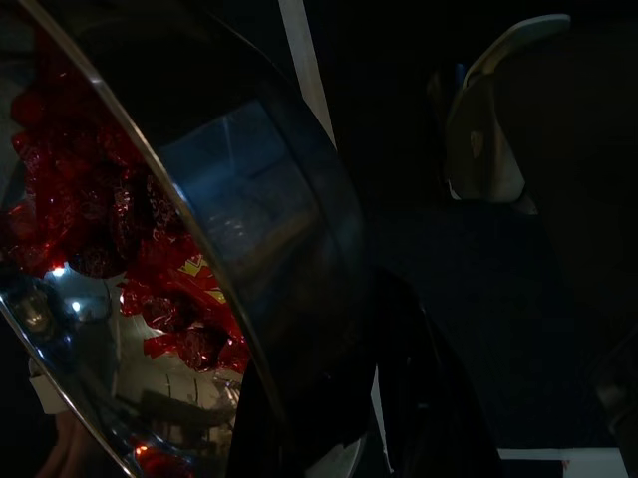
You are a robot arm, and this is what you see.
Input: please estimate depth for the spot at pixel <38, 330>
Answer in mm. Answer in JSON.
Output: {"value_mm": 194}
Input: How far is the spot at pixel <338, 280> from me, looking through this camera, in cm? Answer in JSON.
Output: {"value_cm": 6.8}
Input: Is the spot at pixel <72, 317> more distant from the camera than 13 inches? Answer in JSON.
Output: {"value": false}
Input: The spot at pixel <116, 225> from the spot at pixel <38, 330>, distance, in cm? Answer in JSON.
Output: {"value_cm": 8.4}
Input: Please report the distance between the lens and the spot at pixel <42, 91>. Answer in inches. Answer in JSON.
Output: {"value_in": 5.6}
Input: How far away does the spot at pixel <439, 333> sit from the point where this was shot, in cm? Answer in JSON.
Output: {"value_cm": 7.4}
